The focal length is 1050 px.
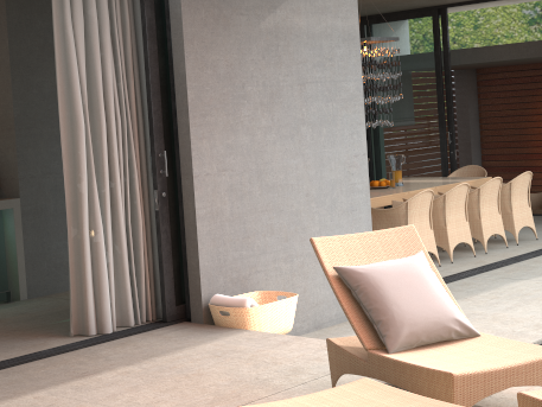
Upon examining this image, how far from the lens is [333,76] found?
897cm

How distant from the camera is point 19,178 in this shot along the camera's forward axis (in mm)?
9067

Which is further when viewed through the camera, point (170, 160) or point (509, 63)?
point (509, 63)

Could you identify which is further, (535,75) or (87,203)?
(535,75)

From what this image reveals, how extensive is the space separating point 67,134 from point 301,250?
230 centimetres

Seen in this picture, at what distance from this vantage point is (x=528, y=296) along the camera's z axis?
9.84 m

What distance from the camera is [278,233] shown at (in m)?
8.41

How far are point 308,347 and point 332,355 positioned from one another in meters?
1.17

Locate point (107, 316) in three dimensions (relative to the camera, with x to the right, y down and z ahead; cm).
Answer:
(-117, 81, 746)

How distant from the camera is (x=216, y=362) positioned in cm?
656

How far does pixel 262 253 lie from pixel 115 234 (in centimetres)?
126

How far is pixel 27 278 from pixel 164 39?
2721 mm

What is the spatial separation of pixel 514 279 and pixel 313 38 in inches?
140

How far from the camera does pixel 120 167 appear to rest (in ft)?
25.0

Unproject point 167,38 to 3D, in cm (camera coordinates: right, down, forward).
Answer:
(-76, -122, 771)

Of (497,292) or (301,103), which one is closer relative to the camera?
(301,103)

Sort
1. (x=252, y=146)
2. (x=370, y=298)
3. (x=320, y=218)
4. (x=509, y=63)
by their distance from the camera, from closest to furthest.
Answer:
(x=370, y=298), (x=252, y=146), (x=320, y=218), (x=509, y=63)

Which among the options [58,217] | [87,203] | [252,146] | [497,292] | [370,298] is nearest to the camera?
[370,298]

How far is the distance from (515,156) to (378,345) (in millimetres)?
15216

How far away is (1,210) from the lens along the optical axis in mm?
9131

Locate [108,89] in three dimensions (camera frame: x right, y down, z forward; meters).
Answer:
(-1.17, -0.82, 7.49)

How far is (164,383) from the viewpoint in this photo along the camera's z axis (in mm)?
6095

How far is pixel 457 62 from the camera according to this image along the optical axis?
1715 centimetres
